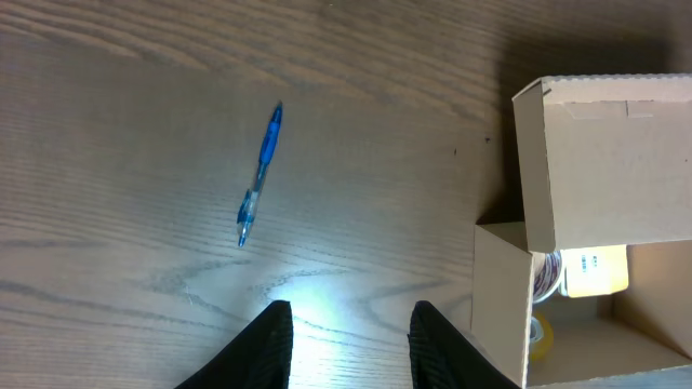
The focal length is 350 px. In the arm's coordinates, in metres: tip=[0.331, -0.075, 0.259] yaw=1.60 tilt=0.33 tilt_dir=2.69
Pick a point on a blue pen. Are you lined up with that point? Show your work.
Blue pen: at (249, 209)
Going straight down, the gripper lands at: (305, 185)
Gap right in the image ≈ -0.056 m
Gap up in the image ≈ -0.022 m
Image right, in the arm's axes = (cos(yaw), sin(yaw)) = (cos(1.60), sin(1.60)) = (-0.029, 1.000)
Image up, in the arm's axes = (-sin(yaw), cos(yaw)) = (-1.000, -0.029)
Move = gap right * image right + gap up * image up = -0.056 * (-0.029, 1.000) + (-0.022) * (-1.000, -0.029) = (0.024, -0.055) m
Target = tip + move = (0.331, -0.075) + (0.024, -0.055) = (0.355, -0.130) m
Length of the move = sqrt(0.024^2 + (-0.055)^2) = 0.060 m
Lined up (within 0.02 m)? 0.060 >= 0.02, so no
